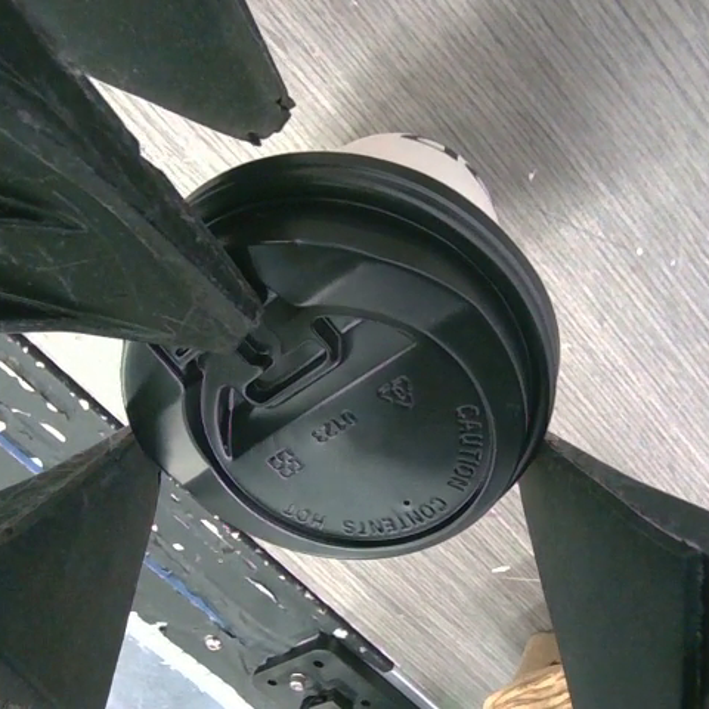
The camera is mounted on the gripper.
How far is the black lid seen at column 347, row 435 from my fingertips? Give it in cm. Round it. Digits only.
3
